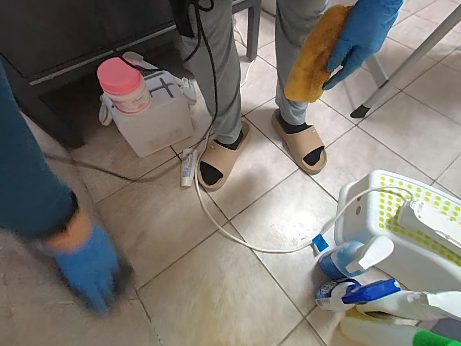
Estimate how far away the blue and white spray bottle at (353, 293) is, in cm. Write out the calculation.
Endpoints: (315, 301), (398, 283)
True size ≈ 17.8 cm
Size in the image = √((398 − 315)² + (301 − 283)²) = 85 px
Focal length ≈ 220 px
Distance from the camera = focal length × true size ÷ size in the image = 220 × 17.8 ÷ 85 = 46.1 cm
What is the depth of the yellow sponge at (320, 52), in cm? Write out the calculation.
Endpoints: (341, 4), (298, 101)
True size ≈ 18.8 cm
Size in the image = √((341 − 298)² + (101 − 4)²) = 106 px
Distance from the camera = focal length × true size ÷ size in the image = 220 × 18.8 ÷ 106 = 39.0 cm
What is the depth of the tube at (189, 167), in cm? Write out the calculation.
Endpoints: (190, 148), (186, 187)
True size ≈ 13.2 cm
Size in the image = √((190 − 186)² + (187 − 148)²) = 39 px
Distance from the camera = focal length × true size ÷ size in the image = 220 × 13.2 ÷ 39 = 74.5 cm
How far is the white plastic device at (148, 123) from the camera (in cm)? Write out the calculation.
Endpoints: (117, 128), (185, 97)
True size ≈ 24.3 cm
Size in the image = √((185 − 117)² + (128 − 97)²) = 75 px
Distance from the camera = focal length × true size ÷ size in the image = 220 × 24.3 ÷ 75 = 71.3 cm
